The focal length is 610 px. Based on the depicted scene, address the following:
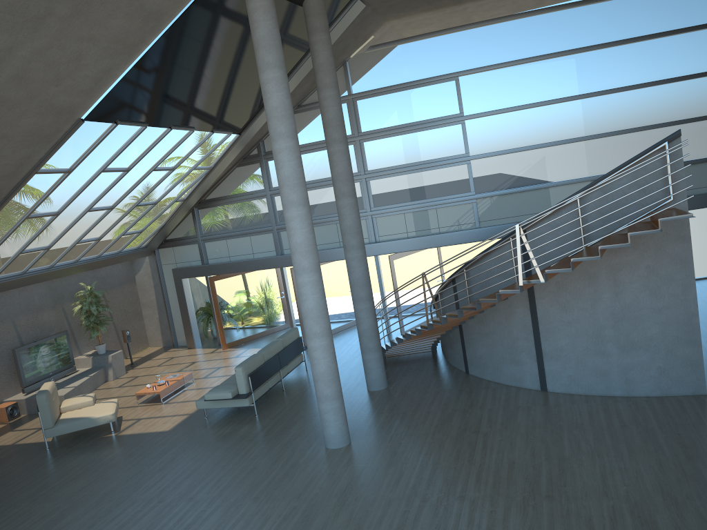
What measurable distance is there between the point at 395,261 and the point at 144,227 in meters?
6.29

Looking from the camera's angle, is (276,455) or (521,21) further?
(521,21)

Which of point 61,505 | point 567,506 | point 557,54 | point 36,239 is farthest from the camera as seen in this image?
point 557,54

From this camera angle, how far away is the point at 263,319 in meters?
17.1

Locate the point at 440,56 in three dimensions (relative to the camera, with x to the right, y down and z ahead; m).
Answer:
(1.94, -4.65, 13.63)

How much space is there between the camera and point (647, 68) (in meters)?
13.0

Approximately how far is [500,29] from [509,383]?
7819 millimetres

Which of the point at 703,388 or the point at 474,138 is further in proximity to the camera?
the point at 474,138

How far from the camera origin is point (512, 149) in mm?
13559

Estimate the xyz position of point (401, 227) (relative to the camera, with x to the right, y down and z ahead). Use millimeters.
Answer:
(1130, -886, 14413)

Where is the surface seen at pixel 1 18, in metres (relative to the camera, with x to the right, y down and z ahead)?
(-3.66, -2.56, 6.37)

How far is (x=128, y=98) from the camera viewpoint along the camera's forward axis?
929 cm

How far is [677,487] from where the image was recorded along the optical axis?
6.32m

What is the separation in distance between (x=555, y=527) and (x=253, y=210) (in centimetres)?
1136

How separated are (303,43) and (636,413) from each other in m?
8.54

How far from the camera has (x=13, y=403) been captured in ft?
42.6

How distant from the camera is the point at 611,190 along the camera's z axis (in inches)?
332

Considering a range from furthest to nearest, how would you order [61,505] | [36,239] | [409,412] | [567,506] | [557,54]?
[557,54]
[36,239]
[409,412]
[61,505]
[567,506]

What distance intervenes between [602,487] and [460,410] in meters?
2.96

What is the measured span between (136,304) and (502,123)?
37.4 feet

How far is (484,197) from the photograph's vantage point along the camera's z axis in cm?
1382

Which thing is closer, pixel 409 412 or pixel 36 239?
pixel 409 412

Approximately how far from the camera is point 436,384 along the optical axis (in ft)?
35.2
